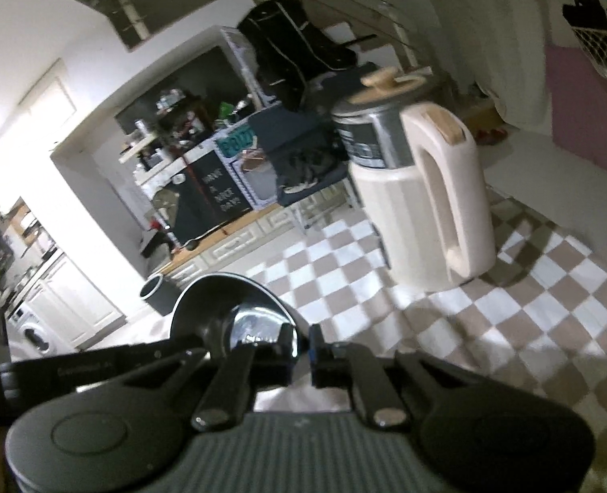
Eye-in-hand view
Prompt: Give me the range from the camera to the surface at (263,165). In meters, please.
Response: The distance between the camera and the surface at (263,165) comes out to 1.88 m.

Prompt: Give me the range from the camera to the surface at (93,241). In meters, please.
Response: The distance between the camera and the surface at (93,241) comes out to 1.80 m.

Prompt: Give me the range from the camera to the surface at (320,239). In meters, please.
Response: The distance between the camera and the surface at (320,239) comes out to 0.54 m.

Prompt: Give me the range from the camera to the surface at (116,47). In meters, please.
Response: The distance between the camera and the surface at (116,47) comes out to 1.21 m.

Prompt: Give me the range from the camera to the surface at (343,330). In meters, please.
Response: The distance between the camera and the surface at (343,330) comes out to 0.37 m.

Prompt: Give me the range from the camera to the surface at (487,100). In meters, please.
Response: The distance between the camera and the surface at (487,100) comes out to 1.95 m.

Prompt: I need the actual distance from the surface at (487,100) to the surface at (116,47), not the on-screen one. In meters, please.
Response: Measured point to point, the surface at (487,100) and the surface at (116,47) are 2.76 m apart.

